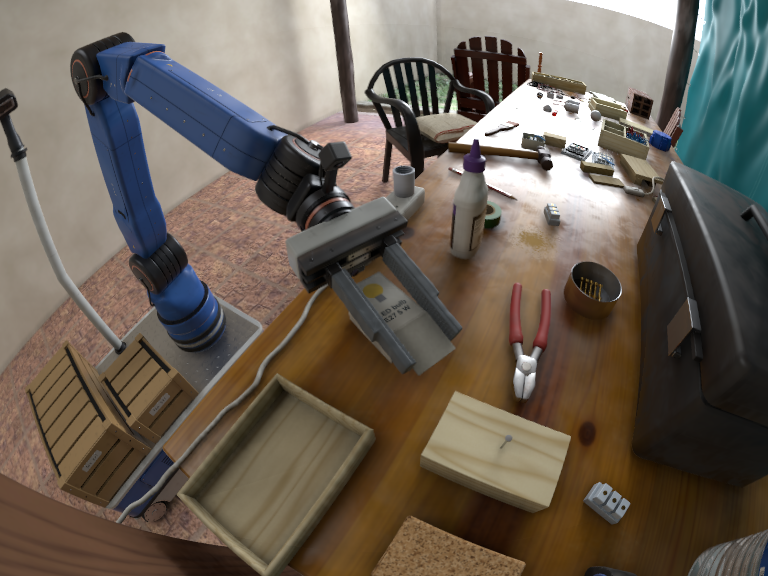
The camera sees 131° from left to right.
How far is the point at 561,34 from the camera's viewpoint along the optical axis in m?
3.832

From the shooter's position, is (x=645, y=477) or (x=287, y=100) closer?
(x=645, y=477)

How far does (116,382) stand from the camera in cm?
76.4

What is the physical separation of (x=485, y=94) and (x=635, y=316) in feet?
5.623

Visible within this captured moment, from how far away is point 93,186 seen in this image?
1623mm

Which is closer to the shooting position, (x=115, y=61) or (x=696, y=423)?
(x=696, y=423)

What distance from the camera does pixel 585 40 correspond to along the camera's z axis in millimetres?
3681

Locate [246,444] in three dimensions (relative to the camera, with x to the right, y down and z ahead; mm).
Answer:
(-141, 160, 299)

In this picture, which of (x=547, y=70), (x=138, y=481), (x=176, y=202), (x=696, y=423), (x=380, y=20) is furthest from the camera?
(x=547, y=70)

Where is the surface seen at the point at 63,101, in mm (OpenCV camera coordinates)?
(-2017, -1174, 1178)

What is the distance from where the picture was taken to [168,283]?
0.820 m

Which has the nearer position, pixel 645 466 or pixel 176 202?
pixel 645 466

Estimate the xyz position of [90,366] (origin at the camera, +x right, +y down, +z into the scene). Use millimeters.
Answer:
(-1084, 290, 883)

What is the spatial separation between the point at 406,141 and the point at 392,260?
1.580 metres

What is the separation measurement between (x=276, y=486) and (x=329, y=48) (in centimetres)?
402.6

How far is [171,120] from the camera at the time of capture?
14.21 inches

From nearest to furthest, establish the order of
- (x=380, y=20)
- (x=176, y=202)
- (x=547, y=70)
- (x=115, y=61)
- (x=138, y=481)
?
(x=115, y=61), (x=138, y=481), (x=176, y=202), (x=380, y=20), (x=547, y=70)

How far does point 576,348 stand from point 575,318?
4.9 centimetres

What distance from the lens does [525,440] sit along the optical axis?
255mm

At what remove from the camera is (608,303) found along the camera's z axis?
14.27 inches

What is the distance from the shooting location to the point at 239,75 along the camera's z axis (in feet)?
7.612

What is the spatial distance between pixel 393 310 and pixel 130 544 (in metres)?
0.357

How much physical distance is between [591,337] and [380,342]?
0.890 feet
